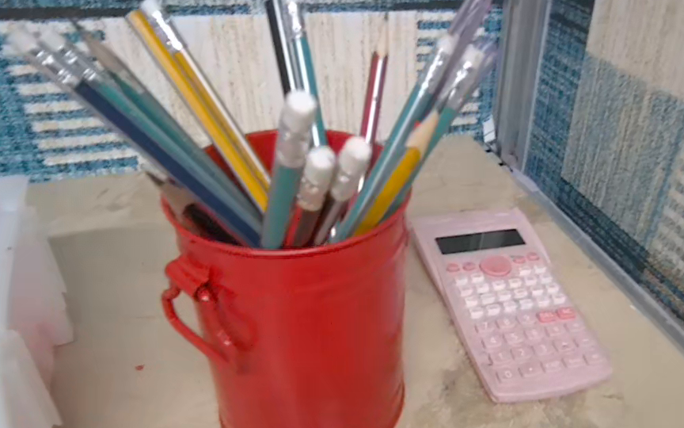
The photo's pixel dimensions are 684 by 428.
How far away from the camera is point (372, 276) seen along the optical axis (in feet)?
0.641

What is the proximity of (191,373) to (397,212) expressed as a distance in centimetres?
15.8

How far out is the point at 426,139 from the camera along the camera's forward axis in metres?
0.170

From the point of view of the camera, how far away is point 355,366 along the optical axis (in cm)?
21.2

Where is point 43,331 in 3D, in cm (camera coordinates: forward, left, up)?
(28.6, 14.1, -5.6)

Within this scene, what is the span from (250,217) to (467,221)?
187 mm

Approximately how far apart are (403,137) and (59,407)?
0.210 meters

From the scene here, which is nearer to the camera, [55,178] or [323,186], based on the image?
[323,186]

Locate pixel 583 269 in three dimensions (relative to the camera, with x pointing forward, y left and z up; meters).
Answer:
(0.349, -0.170, -0.036)

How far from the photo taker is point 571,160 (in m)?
0.480

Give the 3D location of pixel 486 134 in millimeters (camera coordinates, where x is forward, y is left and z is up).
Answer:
(563, -156, 78)

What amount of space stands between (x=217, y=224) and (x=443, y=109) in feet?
0.357

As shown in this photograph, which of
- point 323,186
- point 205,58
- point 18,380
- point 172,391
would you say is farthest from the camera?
point 205,58

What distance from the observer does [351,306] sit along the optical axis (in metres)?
0.196

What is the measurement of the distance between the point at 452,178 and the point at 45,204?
12.31 inches

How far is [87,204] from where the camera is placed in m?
0.444

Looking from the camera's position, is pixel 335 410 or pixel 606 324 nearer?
pixel 335 410

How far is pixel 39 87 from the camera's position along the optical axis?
18.93 inches

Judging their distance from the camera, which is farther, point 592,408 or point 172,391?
point 172,391

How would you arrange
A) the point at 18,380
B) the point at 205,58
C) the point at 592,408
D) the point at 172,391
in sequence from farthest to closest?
the point at 205,58 → the point at 172,391 → the point at 592,408 → the point at 18,380

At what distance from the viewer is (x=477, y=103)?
0.557 metres

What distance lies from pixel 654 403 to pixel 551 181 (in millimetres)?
297

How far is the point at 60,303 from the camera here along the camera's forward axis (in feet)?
0.976
